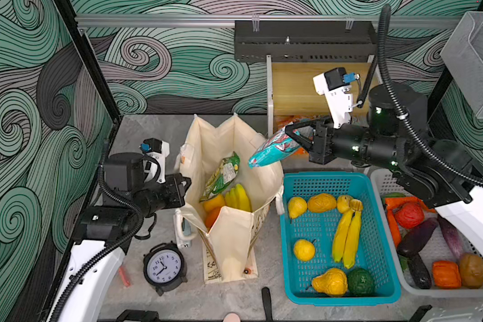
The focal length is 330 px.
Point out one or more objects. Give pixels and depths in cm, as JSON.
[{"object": "large yellow banana bunch", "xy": [237, 197], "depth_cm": 92.5}, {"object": "green yellow snack bag", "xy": [225, 172], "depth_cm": 94.4}, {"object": "peach fruit", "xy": [218, 201], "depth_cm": 93.2}, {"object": "black screwdriver", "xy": [265, 292], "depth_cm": 82.2}, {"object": "dark eggplant", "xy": [421, 277], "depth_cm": 81.4}, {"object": "small yellow banana bunch", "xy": [345, 241], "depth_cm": 89.2}]
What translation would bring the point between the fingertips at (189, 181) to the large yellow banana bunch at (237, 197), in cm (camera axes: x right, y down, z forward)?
10.3, 6.6, 16.9
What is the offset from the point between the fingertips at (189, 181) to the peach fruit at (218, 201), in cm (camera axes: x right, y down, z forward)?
4.7, 7.9, 17.6
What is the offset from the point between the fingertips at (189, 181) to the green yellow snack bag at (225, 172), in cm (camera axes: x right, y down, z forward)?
6.7, -0.2, 18.8
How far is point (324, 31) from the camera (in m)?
0.974
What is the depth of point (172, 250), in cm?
86.5
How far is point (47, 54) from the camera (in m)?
0.886
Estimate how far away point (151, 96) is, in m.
1.201
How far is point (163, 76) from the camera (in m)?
1.149
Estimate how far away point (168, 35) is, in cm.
102.9
